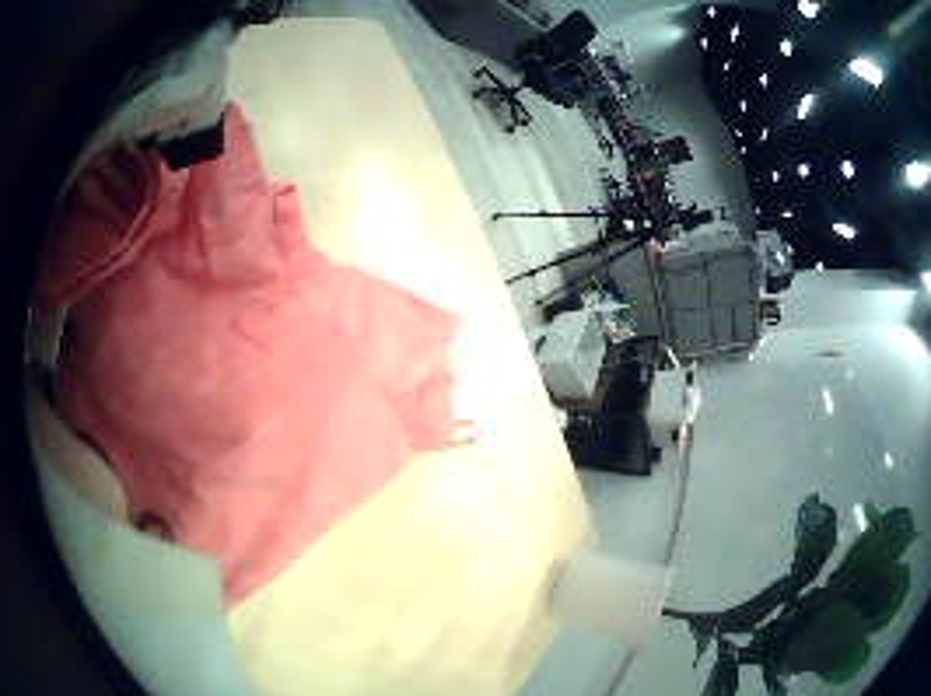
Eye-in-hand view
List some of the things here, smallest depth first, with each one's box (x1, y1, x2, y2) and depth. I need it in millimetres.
white box: [648, 367, 686, 448]; 1083 mm
white box: [536, 311, 606, 399]; 1211 mm

